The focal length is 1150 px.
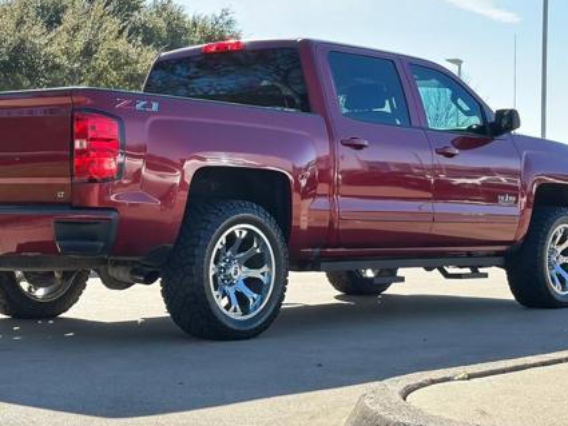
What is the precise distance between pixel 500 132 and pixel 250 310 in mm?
3003

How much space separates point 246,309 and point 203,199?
30.0 inches

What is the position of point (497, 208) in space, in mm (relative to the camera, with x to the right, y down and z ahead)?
(1706, -32, 9246)

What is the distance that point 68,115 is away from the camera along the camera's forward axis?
6.46m

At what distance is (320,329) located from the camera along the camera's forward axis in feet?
26.6

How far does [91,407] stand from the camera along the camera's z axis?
16.8 feet

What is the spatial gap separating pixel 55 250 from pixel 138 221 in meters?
0.51

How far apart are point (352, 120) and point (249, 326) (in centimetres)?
170

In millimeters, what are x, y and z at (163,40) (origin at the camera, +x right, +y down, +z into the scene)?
(-4750, -6809, 45221)

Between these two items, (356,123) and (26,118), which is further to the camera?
(356,123)

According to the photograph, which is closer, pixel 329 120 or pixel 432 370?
pixel 432 370

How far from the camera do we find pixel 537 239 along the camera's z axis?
379 inches

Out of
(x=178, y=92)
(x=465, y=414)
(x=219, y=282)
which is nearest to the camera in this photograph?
(x=465, y=414)

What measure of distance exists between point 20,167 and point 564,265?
207 inches

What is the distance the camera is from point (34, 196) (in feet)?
21.9

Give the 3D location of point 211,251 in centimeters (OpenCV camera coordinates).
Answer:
(-44, 24, 700)

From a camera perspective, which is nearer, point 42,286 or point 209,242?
point 209,242

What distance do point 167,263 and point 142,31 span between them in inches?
1522

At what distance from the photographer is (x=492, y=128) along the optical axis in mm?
9258

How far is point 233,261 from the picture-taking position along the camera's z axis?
726cm

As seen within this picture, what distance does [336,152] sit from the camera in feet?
25.6

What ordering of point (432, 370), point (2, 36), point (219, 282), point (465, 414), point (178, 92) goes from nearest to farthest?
point (465, 414) < point (432, 370) < point (219, 282) < point (178, 92) < point (2, 36)

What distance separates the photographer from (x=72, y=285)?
8.50 m
